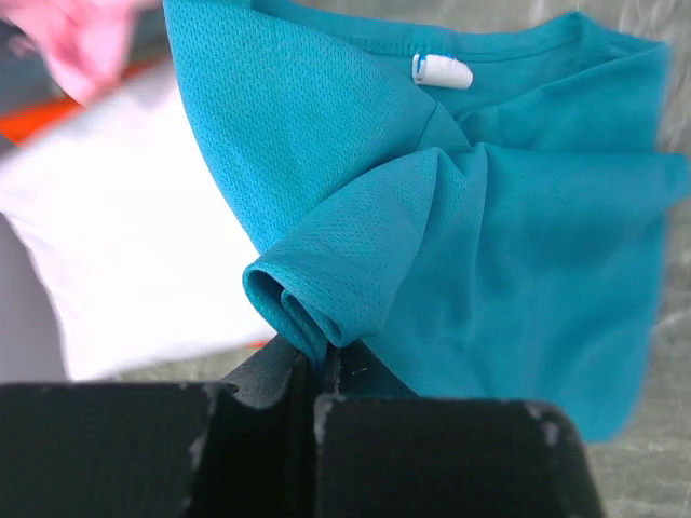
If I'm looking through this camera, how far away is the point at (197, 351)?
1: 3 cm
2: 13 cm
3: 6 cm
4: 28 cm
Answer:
4: 28 cm
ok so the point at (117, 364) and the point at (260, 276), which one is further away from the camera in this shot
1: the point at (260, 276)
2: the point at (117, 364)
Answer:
2: the point at (117, 364)
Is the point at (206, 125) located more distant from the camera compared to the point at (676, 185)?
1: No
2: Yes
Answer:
1: No
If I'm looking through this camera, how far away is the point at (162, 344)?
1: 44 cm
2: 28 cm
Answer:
2: 28 cm
